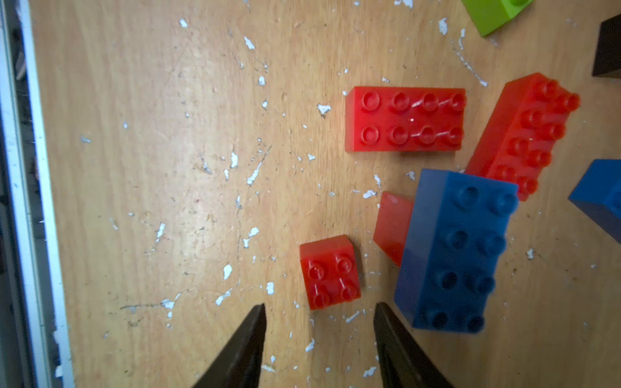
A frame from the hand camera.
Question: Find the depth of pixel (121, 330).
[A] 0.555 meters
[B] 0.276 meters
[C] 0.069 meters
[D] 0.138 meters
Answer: D

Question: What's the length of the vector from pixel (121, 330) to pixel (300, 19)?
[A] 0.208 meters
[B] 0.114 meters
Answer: A

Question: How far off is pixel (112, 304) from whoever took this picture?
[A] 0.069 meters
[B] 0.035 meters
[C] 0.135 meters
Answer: C

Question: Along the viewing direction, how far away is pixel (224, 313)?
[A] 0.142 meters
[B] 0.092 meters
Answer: A

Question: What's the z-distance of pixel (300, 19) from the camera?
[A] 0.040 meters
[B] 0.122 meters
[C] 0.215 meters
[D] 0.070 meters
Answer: B

